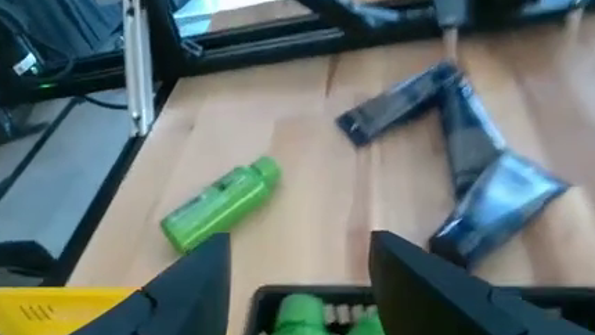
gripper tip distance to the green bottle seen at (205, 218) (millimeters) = 216
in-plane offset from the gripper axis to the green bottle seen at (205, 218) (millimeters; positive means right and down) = [-53, 87]
